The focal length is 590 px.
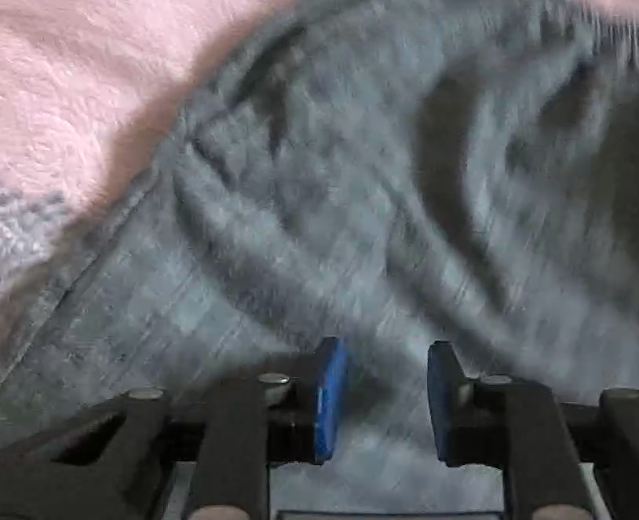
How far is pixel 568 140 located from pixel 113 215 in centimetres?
17.1

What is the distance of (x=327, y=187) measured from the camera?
0.20 m

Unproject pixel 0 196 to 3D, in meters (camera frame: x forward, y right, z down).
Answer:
(0.171, -0.104, -0.019)

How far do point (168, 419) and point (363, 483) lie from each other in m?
0.09

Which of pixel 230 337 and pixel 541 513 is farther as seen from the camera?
pixel 230 337

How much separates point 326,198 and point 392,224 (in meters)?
0.02

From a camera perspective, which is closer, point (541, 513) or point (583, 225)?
point (541, 513)

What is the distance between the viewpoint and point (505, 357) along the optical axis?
187 millimetres

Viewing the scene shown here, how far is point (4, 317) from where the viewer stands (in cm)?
15.6

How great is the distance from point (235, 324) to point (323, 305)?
0.03 m

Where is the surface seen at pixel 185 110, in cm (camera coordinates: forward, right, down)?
(19.2, -4.6, -5.0)

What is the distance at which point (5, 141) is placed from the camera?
0.18m

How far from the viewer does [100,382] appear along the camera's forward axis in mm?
155

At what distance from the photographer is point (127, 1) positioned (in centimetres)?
21.4

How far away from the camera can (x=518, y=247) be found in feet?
0.66

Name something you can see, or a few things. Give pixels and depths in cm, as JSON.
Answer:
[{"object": "grey garment", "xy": [520, 183], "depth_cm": 21.0}]

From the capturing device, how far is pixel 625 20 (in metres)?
0.25

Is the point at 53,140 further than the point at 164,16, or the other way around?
the point at 164,16
